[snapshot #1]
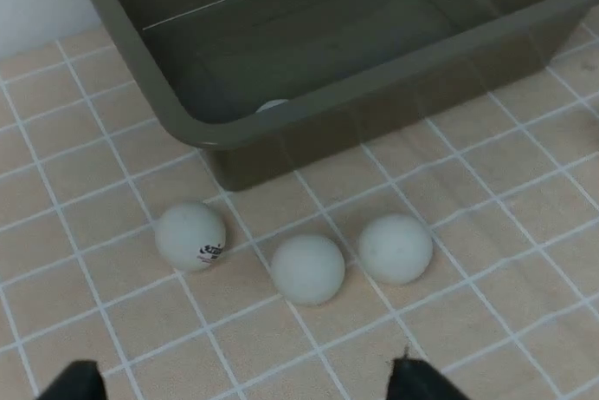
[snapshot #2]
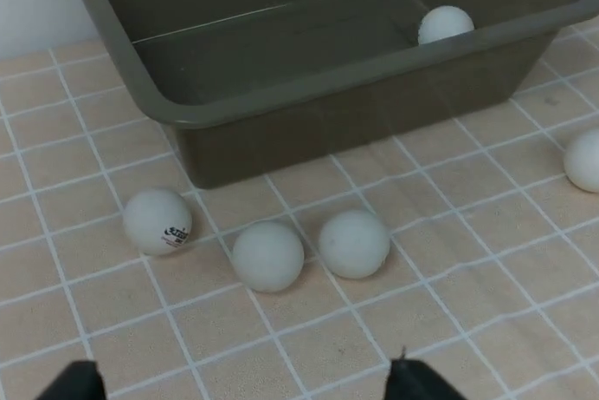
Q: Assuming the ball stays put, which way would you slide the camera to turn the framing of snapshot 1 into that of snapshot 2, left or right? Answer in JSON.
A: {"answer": "right"}
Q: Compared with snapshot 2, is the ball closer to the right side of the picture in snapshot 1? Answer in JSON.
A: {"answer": "yes"}
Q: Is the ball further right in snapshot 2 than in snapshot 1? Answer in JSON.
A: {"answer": "no"}
